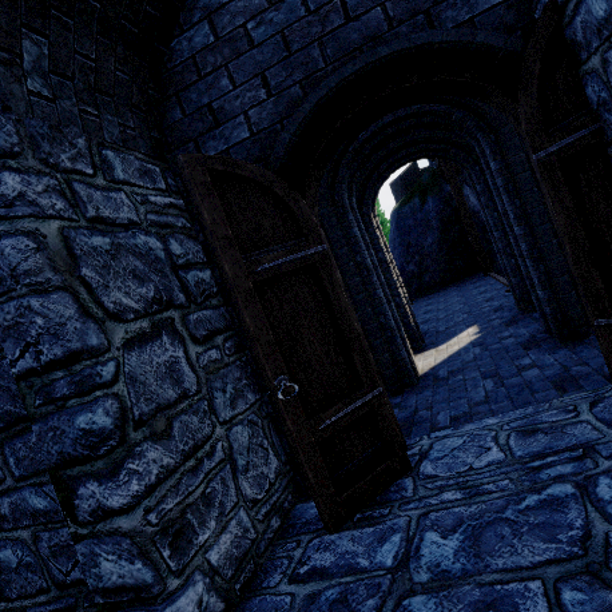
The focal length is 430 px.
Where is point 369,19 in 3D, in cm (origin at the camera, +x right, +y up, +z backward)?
(44, 197, -290)

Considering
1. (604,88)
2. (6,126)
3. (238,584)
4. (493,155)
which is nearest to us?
(604,88)

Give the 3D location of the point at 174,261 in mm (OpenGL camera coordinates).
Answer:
(-928, 322, -3127)

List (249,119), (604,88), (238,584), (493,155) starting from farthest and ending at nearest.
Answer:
1. (493,155)
2. (249,119)
3. (238,584)
4. (604,88)

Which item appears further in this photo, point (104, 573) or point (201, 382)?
point (201, 382)

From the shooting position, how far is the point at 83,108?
2767 mm

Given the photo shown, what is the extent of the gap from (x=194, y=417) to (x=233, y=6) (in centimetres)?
294

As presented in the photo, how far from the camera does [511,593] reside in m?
1.81

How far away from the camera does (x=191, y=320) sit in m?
3.06

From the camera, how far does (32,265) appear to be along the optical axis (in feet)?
7.09

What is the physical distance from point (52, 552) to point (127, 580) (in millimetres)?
768

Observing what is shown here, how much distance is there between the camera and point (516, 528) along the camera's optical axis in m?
2.17

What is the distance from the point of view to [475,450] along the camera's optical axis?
3.12 m

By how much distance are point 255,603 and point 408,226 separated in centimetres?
1533

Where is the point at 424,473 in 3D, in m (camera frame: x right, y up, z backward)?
(0.88, -1.23, -3.10)

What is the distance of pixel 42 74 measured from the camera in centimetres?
251

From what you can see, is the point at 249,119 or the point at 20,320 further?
the point at 249,119

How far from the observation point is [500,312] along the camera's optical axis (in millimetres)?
7554

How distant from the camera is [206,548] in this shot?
2429 millimetres

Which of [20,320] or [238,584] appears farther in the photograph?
[238,584]

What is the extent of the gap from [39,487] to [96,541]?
65 cm

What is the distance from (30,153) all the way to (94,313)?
89cm

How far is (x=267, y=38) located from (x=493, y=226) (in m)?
4.82
